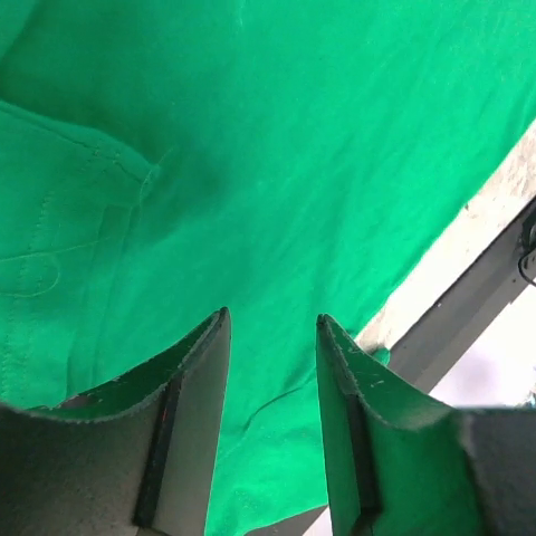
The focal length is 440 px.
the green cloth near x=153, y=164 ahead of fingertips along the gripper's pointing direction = 49 mm
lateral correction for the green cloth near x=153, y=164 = left
